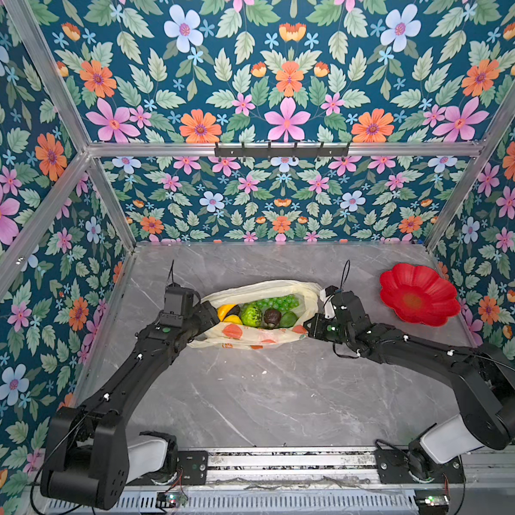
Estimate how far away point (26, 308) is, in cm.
75.3
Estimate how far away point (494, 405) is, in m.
0.450
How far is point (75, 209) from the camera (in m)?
0.936
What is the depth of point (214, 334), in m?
0.898
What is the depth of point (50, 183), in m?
0.824
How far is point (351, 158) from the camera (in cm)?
99.8
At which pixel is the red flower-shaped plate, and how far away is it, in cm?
(419, 294), 108.7 cm
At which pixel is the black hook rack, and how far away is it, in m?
(322, 152), 0.935 m
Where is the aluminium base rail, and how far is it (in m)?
(337, 482), 0.737 m
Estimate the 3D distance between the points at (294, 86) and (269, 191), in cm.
34.3
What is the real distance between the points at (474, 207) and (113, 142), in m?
1.155
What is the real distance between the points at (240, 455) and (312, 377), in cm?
27.6
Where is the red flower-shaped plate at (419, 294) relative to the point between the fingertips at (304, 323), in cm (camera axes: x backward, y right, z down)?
-17.6, 41.9, -7.2
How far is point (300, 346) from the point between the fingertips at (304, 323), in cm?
9.6
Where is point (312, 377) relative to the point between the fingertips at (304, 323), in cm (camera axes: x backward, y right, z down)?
0.9, 2.2, 15.4
